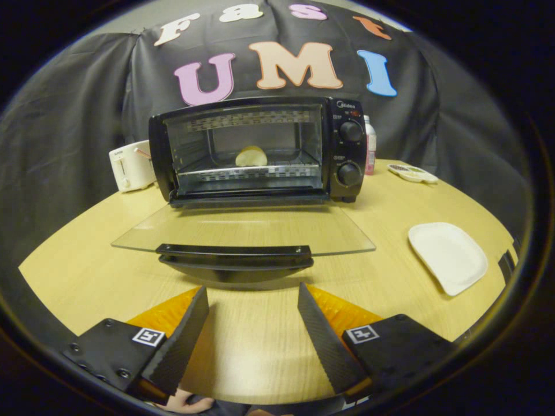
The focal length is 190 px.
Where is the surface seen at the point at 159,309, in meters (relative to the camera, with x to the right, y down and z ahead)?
(-0.075, 0.076, 0.088)

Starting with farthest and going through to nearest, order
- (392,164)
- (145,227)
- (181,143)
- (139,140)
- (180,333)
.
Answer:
1. (139,140)
2. (392,164)
3. (181,143)
4. (145,227)
5. (180,333)

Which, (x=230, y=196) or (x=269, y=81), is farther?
(x=269, y=81)

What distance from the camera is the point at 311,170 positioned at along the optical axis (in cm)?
32.4

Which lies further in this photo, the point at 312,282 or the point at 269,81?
the point at 269,81

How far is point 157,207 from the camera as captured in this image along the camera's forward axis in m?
0.349

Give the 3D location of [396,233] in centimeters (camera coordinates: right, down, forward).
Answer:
(18.1, 4.0, 24.2)

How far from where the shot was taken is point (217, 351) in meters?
0.099

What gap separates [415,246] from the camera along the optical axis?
192 mm

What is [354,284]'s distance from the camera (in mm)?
166

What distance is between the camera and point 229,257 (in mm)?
142

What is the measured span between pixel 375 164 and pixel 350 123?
481 millimetres

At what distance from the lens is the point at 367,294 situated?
5.99 inches

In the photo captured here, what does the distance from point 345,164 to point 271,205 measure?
5.84 inches

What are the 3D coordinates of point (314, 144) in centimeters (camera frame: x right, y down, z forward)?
(7.1, -13.4, 32.9)

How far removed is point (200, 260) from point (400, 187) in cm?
49.7

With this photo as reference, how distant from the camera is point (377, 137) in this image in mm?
714

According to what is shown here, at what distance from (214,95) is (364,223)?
0.806m

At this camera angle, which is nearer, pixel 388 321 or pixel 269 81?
pixel 388 321

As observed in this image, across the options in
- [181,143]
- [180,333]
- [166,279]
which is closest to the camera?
[180,333]

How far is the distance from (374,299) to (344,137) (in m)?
0.247

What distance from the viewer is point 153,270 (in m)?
0.182

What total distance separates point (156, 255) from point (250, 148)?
0.241 metres
